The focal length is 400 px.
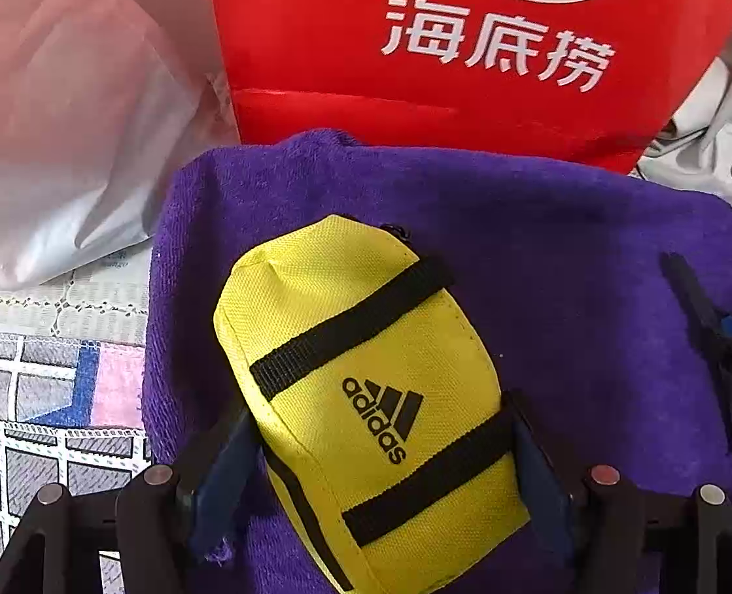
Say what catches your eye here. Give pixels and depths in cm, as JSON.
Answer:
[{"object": "purple terry towel", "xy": [570, 295], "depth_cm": 18.2}]

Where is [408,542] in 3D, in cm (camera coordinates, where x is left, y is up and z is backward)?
(-1.0, -6.2, -8.8)

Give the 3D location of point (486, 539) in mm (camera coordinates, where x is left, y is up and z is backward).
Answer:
(-32, -65, -90)

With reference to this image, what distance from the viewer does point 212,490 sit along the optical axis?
0.246 feet

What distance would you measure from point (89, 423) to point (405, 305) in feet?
0.467

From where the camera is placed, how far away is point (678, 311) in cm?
18.7

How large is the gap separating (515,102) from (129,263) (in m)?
0.192

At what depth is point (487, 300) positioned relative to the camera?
0.574 feet

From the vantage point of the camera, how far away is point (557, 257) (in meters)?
0.189

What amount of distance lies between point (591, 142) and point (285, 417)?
18.7 cm

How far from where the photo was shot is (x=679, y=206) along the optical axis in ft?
0.607

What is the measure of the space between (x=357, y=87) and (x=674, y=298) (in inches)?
8.33

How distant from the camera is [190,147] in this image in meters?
0.167

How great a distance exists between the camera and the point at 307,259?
11.2 cm

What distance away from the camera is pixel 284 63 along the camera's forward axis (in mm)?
140

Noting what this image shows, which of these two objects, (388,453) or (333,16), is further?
(333,16)

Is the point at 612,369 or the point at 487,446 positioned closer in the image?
the point at 487,446

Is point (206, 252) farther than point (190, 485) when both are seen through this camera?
Yes
